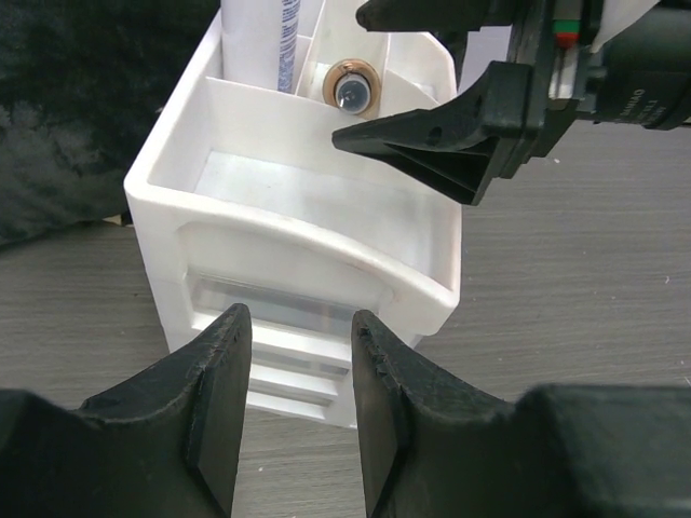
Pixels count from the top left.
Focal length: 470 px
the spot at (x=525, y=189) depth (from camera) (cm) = 64.4
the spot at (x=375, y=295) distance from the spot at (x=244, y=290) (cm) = 7.5
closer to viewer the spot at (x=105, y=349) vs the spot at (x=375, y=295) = spot at (x=375, y=295)
